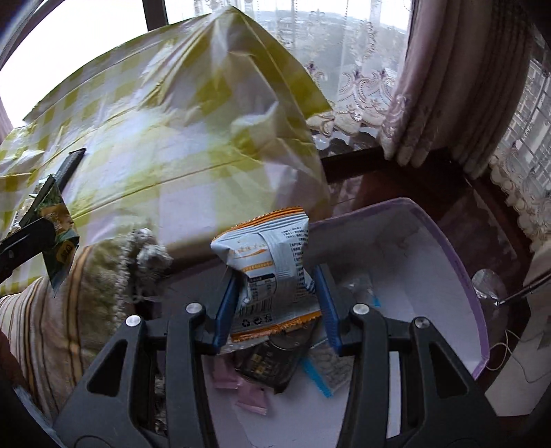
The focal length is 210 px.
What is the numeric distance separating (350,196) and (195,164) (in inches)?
34.81

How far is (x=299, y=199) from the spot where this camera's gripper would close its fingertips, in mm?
91

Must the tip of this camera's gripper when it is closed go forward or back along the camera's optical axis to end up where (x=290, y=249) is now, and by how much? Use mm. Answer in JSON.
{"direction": "back", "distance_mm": 21}

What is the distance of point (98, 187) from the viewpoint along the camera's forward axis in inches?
8.32

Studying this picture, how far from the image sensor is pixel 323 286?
99 mm

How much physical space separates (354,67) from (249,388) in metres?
1.051

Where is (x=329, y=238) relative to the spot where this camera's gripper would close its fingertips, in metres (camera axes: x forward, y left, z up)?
(0.105, -0.056, 0.010)

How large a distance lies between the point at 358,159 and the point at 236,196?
99.6 cm

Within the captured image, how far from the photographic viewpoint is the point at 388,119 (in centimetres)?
86.2

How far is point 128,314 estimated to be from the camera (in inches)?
4.57

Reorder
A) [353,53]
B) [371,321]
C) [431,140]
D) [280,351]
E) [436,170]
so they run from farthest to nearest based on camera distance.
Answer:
[436,170], [431,140], [353,53], [280,351], [371,321]

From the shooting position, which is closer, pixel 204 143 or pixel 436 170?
pixel 204 143

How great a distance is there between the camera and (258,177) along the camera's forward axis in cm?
20.2

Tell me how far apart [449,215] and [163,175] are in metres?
1.317

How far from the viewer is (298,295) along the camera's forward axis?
109 millimetres

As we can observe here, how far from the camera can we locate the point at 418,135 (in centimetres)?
78.8

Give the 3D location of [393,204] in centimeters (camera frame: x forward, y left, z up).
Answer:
(22.2, -13.3, 1.2)

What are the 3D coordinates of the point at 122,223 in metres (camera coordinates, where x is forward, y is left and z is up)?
(0.179, 0.164, -0.010)

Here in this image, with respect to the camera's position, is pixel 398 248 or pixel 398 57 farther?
pixel 398 57

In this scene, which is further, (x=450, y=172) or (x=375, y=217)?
(x=450, y=172)

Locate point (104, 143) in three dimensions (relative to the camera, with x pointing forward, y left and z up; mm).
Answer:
(268, 313, 127)

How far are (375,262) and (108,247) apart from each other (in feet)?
1.103

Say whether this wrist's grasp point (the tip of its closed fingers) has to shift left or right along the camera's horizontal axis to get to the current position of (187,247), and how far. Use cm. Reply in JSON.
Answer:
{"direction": "left", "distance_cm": 8.0}

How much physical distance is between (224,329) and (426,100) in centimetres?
100.4

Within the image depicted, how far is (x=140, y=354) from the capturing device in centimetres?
5.0

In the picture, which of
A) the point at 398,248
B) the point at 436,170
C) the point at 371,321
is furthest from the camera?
the point at 436,170

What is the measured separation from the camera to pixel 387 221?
0.255 m
